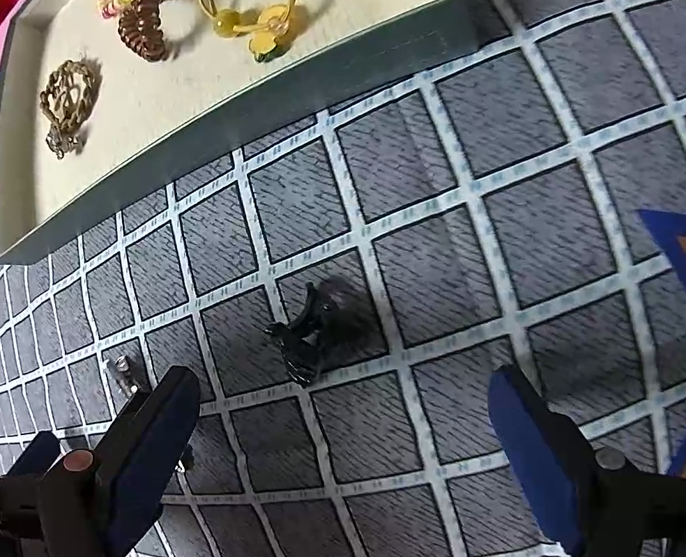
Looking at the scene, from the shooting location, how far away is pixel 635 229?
4.32 inches

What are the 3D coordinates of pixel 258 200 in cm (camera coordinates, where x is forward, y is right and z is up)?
(16.1, -3.2, 3.0)

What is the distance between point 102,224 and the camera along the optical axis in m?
0.201

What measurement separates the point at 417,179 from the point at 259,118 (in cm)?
6.0

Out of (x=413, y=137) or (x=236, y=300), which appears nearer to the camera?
(x=413, y=137)

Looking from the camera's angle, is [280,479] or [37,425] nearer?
[280,479]

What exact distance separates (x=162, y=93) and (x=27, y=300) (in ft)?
0.583

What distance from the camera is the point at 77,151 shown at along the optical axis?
0.684 feet

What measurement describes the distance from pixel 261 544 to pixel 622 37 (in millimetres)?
248

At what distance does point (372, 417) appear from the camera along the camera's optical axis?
0.471 feet

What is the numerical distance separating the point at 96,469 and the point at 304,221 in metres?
0.109

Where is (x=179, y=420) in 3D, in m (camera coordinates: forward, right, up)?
(0.099, -0.041, -0.036)

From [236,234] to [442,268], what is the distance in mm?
81

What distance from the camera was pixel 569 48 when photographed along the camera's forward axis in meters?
0.115

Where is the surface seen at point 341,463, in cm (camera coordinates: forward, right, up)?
(14.8, -0.1, -6.8)

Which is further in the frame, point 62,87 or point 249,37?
point 62,87

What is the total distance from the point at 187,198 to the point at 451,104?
115 millimetres

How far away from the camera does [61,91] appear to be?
21.3cm

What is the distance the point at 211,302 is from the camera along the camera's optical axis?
0.170m

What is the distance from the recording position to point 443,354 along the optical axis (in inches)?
5.28

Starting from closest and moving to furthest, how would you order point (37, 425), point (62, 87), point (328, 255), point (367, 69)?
point (367, 69) → point (328, 255) → point (62, 87) → point (37, 425)

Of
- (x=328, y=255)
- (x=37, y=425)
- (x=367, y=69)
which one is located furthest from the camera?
(x=37, y=425)

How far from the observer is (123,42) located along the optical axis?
179 mm
